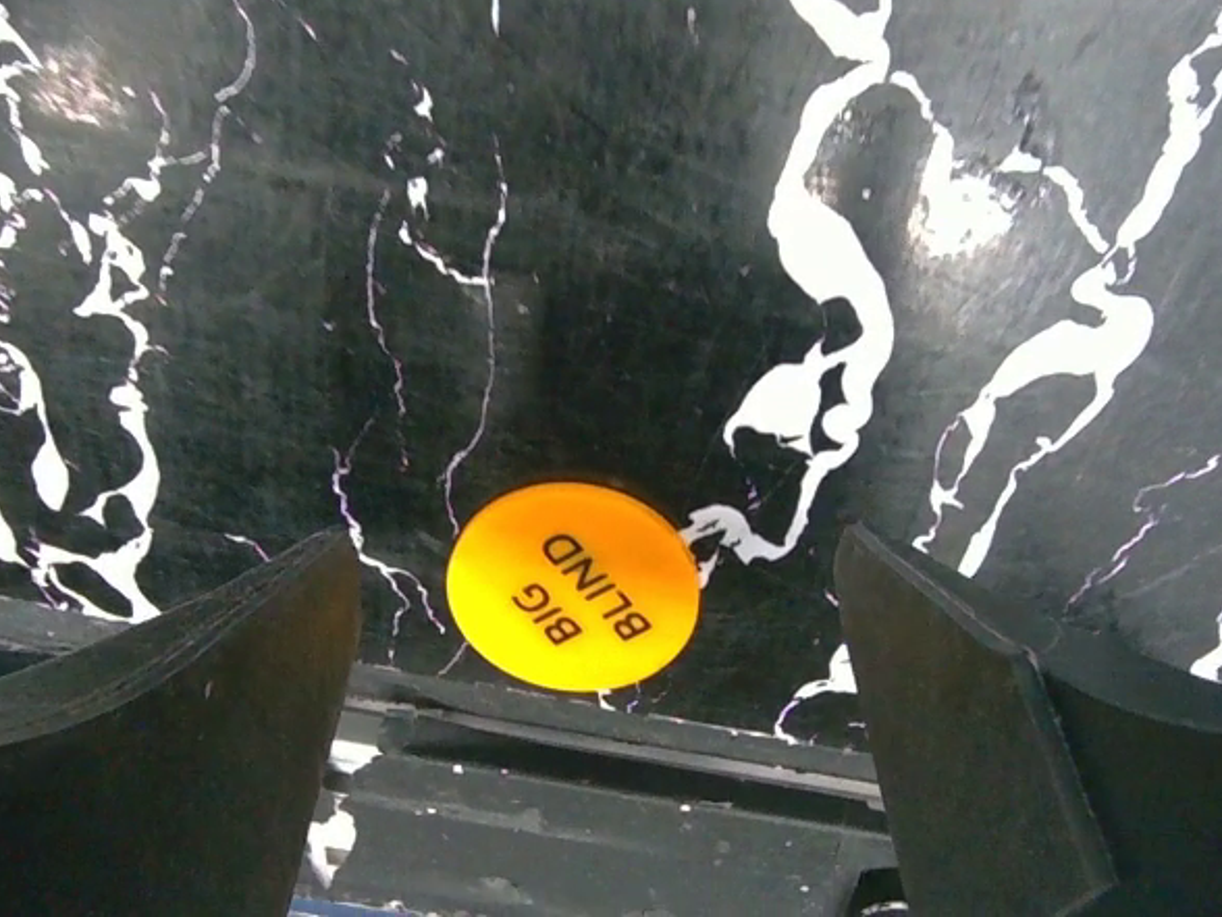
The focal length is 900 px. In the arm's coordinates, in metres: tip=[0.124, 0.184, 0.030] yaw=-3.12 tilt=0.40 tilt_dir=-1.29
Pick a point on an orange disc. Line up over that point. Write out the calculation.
Orange disc: pixel (570, 572)
Spot straight below the gripper: (610, 491)
Error right in the picture ≈ -0.007 m
Error up in the picture ≈ -0.018 m
Picture right, in the arm's axes = (cos(yaw), sin(yaw)) = (cos(-3.12), sin(-3.12)) = (-1.000, -0.022)
Picture up, in the arm's axes = (-sin(yaw), cos(yaw)) = (0.022, -1.000)
Move = error right × picture right + error up × picture up = -0.007 × (-1.000, -0.022) + (-0.018) × (0.022, -1.000) = (0.007, 0.018) m
Target = tip + move = (0.124, 0.184) + (0.007, 0.018) = (0.131, 0.202) m
Length of the move = √(0.007² + 0.018²) = 0.019 m
Lined up before moving (within 0.02 m)? 0.019 < 0.02, so yes
